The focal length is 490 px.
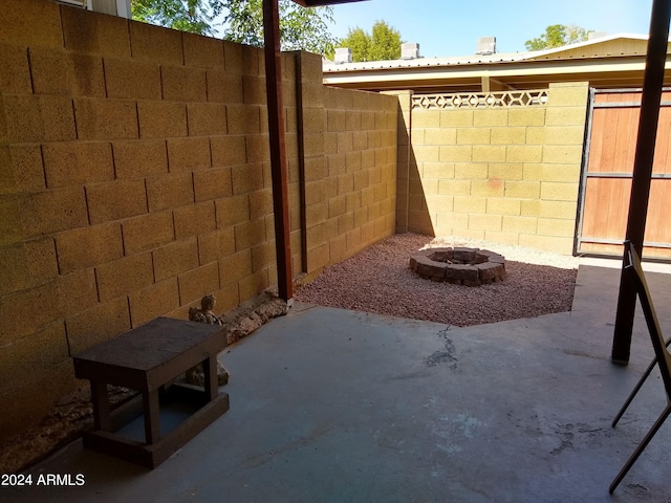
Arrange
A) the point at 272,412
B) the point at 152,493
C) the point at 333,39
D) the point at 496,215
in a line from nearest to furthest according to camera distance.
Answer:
the point at 152,493, the point at 272,412, the point at 496,215, the point at 333,39

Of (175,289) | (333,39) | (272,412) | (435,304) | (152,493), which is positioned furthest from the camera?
(333,39)

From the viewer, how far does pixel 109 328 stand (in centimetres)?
302

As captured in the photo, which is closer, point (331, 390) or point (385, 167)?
point (331, 390)

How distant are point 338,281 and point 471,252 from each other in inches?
68.0

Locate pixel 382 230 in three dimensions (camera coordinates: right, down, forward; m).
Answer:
(0.68, -0.32, 7.27)

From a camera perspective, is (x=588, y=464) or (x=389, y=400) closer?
(x=588, y=464)

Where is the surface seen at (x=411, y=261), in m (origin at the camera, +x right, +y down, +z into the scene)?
(0.87, 0.11, 5.69)

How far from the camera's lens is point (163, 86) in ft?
10.8

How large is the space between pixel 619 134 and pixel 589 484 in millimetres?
5042

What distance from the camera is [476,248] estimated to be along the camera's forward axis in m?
6.23

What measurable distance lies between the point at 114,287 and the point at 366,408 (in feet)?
5.53

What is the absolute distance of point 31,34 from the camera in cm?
246

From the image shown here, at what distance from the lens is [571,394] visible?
9.70 ft

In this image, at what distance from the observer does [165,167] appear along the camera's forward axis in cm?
336

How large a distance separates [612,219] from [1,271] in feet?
20.9

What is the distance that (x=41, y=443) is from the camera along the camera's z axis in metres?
2.43

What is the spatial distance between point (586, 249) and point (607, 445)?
4.50 metres

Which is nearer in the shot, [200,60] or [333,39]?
[200,60]

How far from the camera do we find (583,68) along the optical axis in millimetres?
9922

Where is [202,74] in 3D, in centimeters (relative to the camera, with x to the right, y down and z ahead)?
(-98, -130, 364)

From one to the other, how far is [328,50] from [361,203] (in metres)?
10.7

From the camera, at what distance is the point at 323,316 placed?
4309 mm
